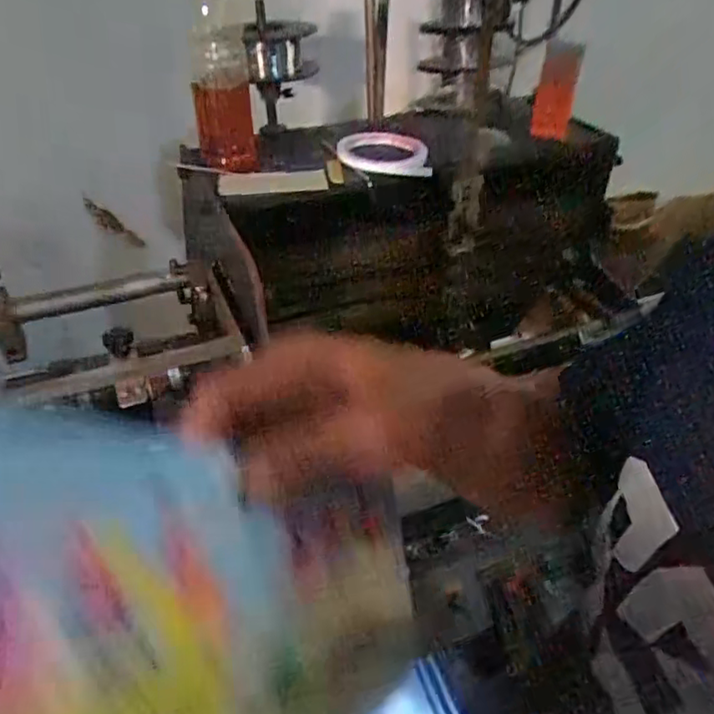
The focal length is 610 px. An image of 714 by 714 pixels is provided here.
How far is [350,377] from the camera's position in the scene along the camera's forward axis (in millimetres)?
253

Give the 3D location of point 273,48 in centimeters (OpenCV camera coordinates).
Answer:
(-9.7, -35.8, 70.6)

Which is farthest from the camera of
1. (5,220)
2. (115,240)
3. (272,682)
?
(115,240)

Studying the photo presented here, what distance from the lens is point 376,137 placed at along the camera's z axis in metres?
0.698

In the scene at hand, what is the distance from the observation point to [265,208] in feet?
1.997

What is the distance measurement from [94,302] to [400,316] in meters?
0.349

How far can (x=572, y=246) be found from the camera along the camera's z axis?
0.789 meters

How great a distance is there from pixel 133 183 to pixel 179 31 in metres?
0.430

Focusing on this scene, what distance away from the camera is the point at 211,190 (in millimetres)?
604

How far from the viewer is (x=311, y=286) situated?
2.277ft

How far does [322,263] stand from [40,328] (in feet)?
0.963

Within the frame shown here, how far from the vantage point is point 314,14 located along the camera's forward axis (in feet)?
2.686

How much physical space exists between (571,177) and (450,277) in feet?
0.620

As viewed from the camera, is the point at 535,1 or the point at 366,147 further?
the point at 535,1

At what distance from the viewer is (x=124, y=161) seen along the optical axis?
0.925 metres

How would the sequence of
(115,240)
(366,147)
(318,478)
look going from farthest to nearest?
1. (115,240)
2. (366,147)
3. (318,478)

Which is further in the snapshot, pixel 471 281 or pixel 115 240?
pixel 115 240

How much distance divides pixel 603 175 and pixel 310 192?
1.271 feet

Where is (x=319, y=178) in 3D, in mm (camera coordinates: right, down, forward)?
(-38, -183, 624)

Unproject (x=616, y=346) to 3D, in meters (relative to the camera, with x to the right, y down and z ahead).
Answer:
(0.326, -0.014, 0.766)

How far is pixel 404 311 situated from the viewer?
75.5cm

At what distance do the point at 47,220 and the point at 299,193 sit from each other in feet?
2.022

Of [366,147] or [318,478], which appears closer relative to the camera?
[318,478]
